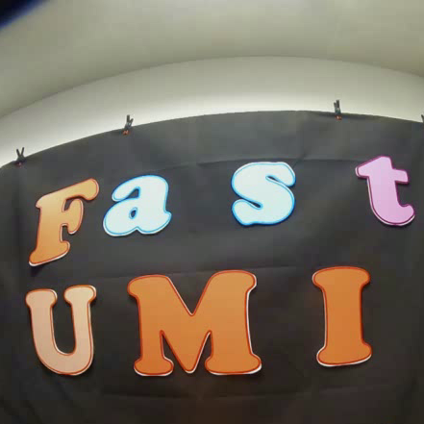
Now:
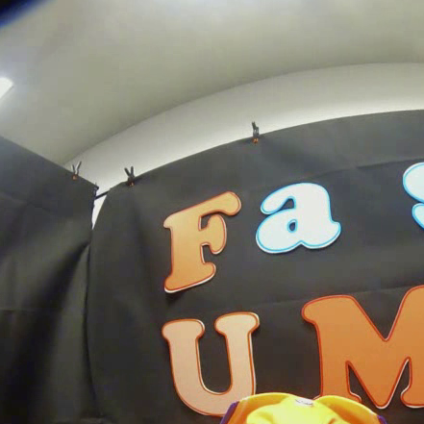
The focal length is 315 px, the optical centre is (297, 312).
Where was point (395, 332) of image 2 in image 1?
[200, 308]
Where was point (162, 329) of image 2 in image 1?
[26, 297]
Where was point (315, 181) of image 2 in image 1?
[161, 174]
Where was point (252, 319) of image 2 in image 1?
[91, 291]
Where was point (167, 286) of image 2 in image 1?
[31, 260]
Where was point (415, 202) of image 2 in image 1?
[238, 198]
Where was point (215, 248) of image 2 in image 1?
[72, 228]
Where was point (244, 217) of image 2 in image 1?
[98, 203]
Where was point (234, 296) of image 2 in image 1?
[81, 271]
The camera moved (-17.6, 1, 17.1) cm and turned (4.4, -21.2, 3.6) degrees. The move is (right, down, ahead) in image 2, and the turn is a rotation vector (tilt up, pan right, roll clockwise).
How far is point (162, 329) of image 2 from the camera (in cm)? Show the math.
In image 1: (26, 297)
Lens distortion: too large to triangulate
Depth by eye: about 91.0 cm
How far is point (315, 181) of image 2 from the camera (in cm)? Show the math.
In image 1: (161, 174)
Lens distortion: too large to triangulate
Depth by eye: about 86.5 cm
